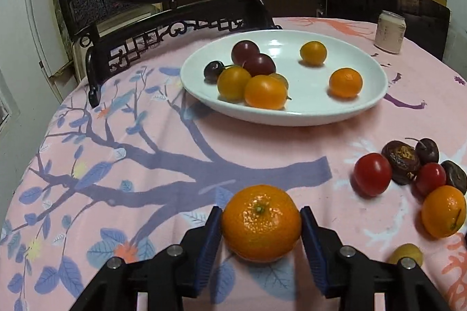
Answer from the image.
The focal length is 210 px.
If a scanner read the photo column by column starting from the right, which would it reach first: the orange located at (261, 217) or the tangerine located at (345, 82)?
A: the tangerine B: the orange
A: the tangerine
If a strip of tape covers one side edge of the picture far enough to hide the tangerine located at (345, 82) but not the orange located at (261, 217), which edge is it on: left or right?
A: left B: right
B: right
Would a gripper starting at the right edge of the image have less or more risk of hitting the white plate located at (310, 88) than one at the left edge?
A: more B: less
A: more
